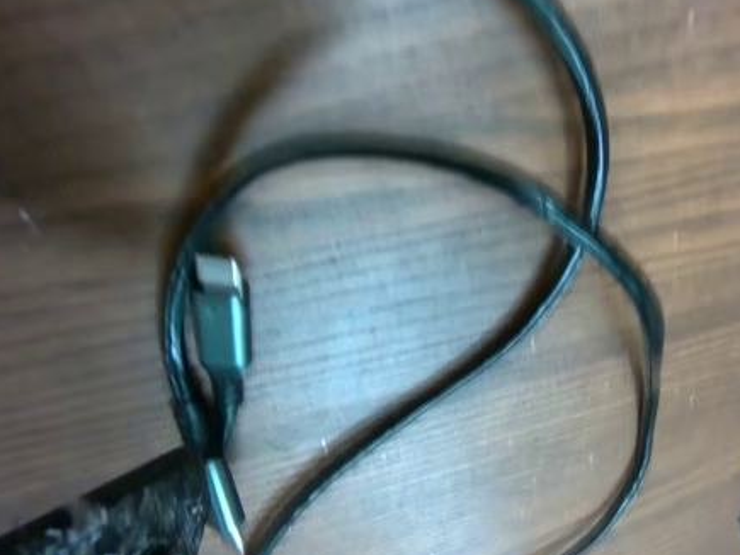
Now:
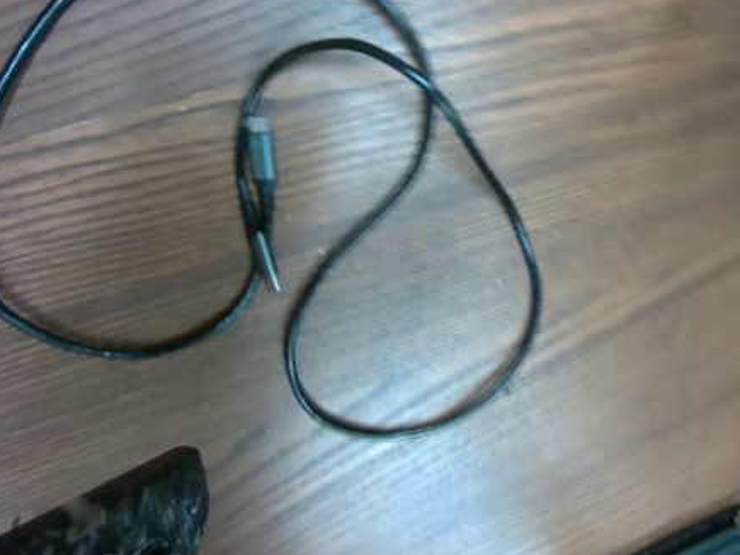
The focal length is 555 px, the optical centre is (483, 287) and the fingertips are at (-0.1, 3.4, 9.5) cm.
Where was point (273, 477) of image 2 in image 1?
out of view
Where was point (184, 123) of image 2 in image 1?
[24, 245]
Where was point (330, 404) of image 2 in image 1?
out of view
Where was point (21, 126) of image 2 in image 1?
out of view
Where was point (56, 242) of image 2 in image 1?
out of view
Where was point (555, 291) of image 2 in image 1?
[655, 462]
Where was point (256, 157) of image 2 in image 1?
[211, 334]
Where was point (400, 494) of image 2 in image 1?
out of view
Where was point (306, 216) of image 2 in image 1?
[304, 396]
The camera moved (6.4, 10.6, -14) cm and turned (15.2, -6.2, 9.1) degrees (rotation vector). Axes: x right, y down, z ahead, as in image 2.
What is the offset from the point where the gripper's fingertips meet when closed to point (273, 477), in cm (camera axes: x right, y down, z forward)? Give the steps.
Same point in image 1: out of view, so can't triangulate
Depth: about 30.4 cm
Right of the camera = (x - centre x) * depth / focal length = (273 - 483) * 30.4 / 555 = -11.5 cm
Down from the camera = (y - centre y) * depth / focal length = (477 - 287) * 30.4 / 555 = 10.4 cm
From the fingertips = (right, down, depth) - fingertips = (-11.5, 10.4, 30.4) - (-0.1, 3.4, 9.5) = (-11.4, 7.0, 20.9) cm
Between the fingers? no
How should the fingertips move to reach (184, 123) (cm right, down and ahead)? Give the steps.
Same point in image 1: (24, 245)
Lens distortion: small
Without the rotation = (24, 245) rotated by (-15.2, 6.2, -9.1) degrees = (116, 456)
Parallax in y = 456 - 123 = 333 px
Pixels from centre = 456 - 287 = 169 px
Depth = (focal length * move down - pixels from centre * move ahead) / parallax = (555 * 10.6 - 169 * (-14)) / 333 = (5883 - (-2366)) / 333 = 8249 / 333 = 24.8 cm
Right of the camera: about -13.5 cm
Down from the camera: about -7.4 cm
From the fingertips = (right, down, depth) - fingertips = (-13.5, -7.4, 24.8) - (-0.1, 3.4, 9.5) = (-13.4, -10.8, 15.3) cm
Between the fingers? no
